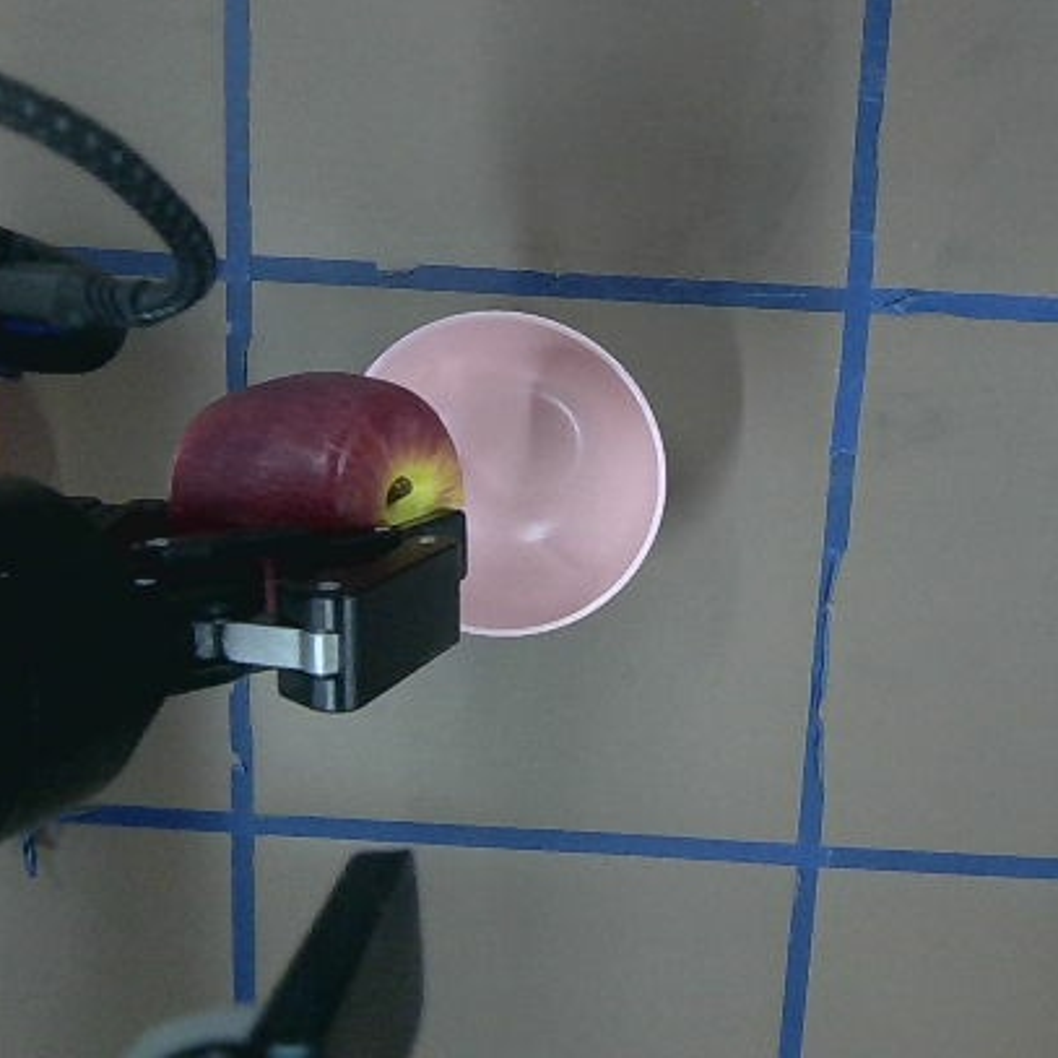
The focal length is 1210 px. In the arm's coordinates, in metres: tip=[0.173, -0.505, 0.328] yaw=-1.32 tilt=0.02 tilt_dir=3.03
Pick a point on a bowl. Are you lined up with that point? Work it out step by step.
Bowl: pixel (547, 419)
Spot straight below the gripper: (730, 482)
Error right in the image ≈ -0.073 m
Error up in the image ≈ 0.028 m
Image right, in the arm's axes = (cos(yaw), sin(yaw)) = (cos(-1.32), sin(-1.32)) = (0.248, -0.969)
Image up, in the arm's axes = (-sin(yaw), cos(yaw)) = (0.969, 0.248)
Move = error right * image right + error up * image up = -0.073 * (0.248, -0.969) + 0.028 * (0.969, 0.248) = (0.009, 0.078) m
Target = tip + move = (0.173, -0.505) + (0.009, 0.078) = (0.182, -0.427) m
Distance to move = sqrt(0.009^2 + 0.078^2) = 0.079 m
Lined up (within 0.02 m)? 0.079 >= 0.02, so no
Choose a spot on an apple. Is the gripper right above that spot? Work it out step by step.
Apple: pixel (305, 448)
Spot straight below the gripper: (730, 482)
Error right in the image ≈ -0.105 m
Error up in the image ≈ 0.042 m
Image right, in the arm's axes = (cos(yaw), sin(yaw)) = (cos(-1.32), sin(-1.32)) = (0.248, -0.969)
Image up, in the arm's axes = (-sin(yaw), cos(yaw)) = (0.969, 0.248)
Move = error right * image right + error up * image up = -0.105 * (0.248, -0.969) + 0.042 * (0.969, 0.248) = (0.015, 0.112) m
Target = tip + move = (0.173, -0.505) + (0.015, 0.112) = (0.188, -0.393) m
Distance to move = sqrt(0.015^2 + 0.112^2) = 0.113 m
Lined up (within 0.02 m)? 0.113 >= 0.02, so no
